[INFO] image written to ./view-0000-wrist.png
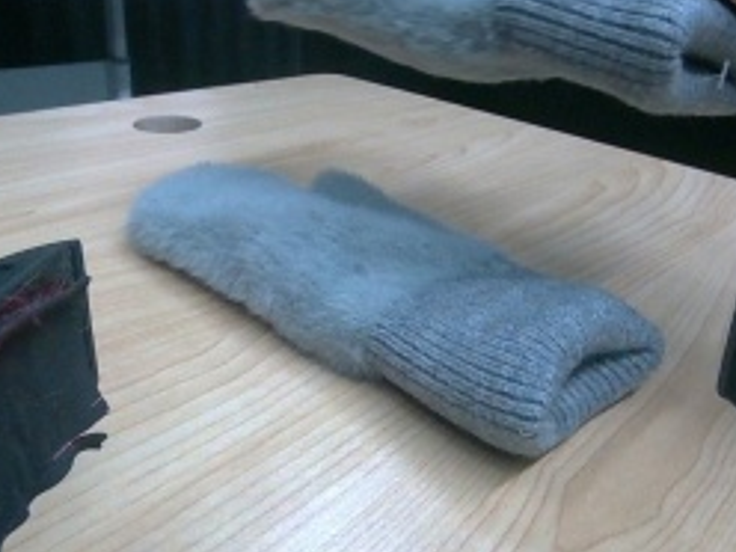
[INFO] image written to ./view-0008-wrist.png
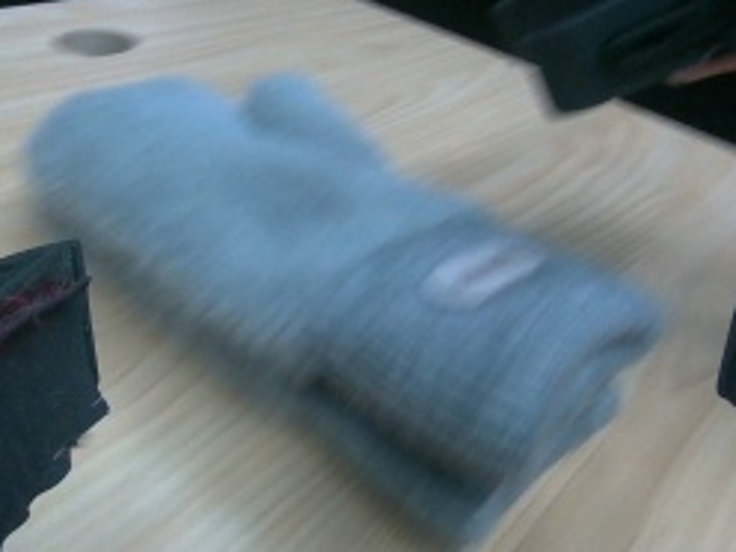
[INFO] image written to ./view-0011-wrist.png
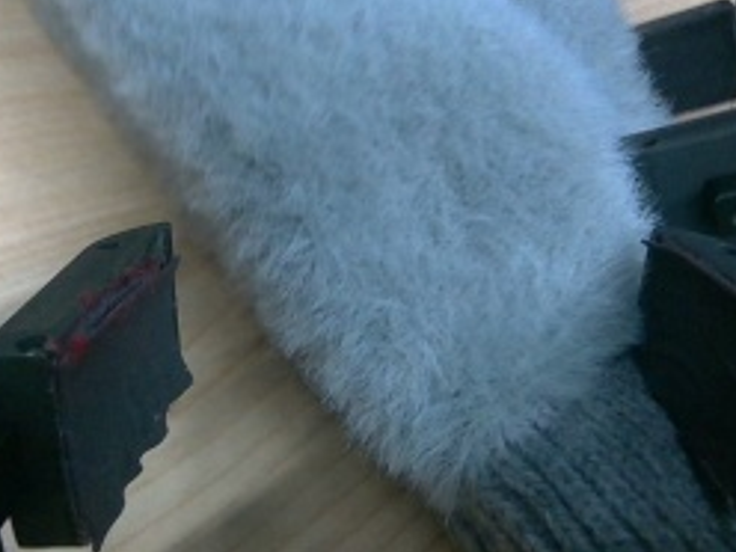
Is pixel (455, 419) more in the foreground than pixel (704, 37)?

Yep.

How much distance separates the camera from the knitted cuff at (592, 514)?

9.2 centimeters.

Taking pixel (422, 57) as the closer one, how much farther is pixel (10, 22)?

4.7 centimeters.

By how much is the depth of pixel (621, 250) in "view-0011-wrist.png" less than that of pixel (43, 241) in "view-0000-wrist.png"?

19.5 centimeters.

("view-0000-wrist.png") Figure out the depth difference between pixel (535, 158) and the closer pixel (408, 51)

21.8 centimeters.

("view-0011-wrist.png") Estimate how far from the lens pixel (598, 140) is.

9.8 centimeters.

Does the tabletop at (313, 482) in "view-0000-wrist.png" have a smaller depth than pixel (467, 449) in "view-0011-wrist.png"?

Nope.

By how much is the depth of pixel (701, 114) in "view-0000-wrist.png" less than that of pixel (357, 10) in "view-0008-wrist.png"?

33.2 centimeters.

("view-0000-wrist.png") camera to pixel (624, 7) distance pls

18.6 centimeters.

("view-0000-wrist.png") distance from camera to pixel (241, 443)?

18.8 centimeters.

